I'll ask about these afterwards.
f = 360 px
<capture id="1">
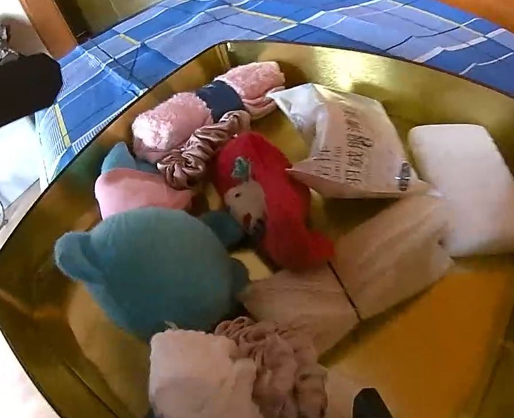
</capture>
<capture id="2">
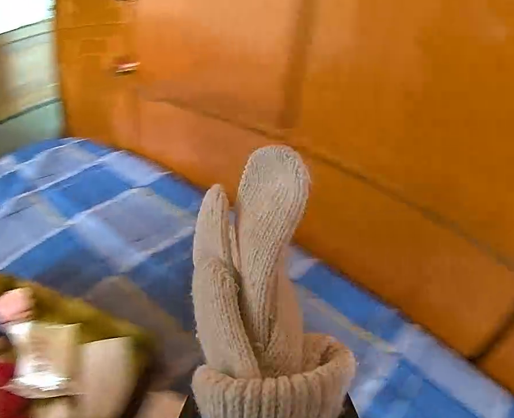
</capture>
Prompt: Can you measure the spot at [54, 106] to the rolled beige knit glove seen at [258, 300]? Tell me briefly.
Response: Roughly 375.8 centimeters in a straight line.

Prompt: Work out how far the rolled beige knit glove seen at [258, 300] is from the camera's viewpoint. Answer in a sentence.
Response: The depth is 9.4 centimeters.

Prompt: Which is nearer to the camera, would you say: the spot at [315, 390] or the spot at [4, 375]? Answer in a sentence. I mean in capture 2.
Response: The nearer one is the spot at [315, 390].

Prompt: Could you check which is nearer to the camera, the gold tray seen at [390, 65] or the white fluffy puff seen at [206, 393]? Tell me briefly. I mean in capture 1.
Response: Looks like the white fluffy puff.

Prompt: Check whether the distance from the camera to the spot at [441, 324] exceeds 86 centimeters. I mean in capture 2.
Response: no

